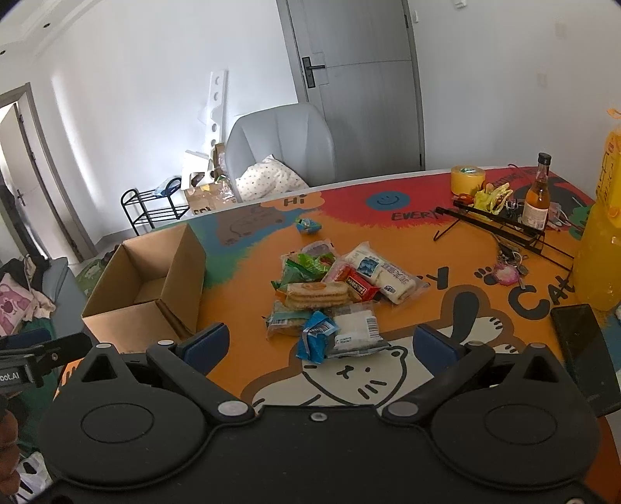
Q: Tell me how far it is between the spot at (412, 94) and the spot at (134, 61).
[A] 381 centimeters
[B] 123 centimeters
[C] 217 centimeters
A: [C] 217 centimeters
Q: I wonder if the blue packet at (316, 335) is further away from the camera than the spot at (389, 92).
[A] No
[B] Yes
A: [A] No
Q: How far from the camera would you say the empty cardboard box at (147, 286) is?
[A] 50 centimeters
[B] 78 centimeters
A: [A] 50 centimeters
Q: From where this photo was taken, how far away is the spot at (134, 275)?
[A] 49 centimeters
[B] 106 centimeters
A: [A] 49 centimeters
Q: Which is nearest the camera out of the yellow tape roll at (467, 178) and the spot at (215, 150)?
[A] the yellow tape roll at (467, 178)
[B] the spot at (215, 150)
A: [A] the yellow tape roll at (467, 178)
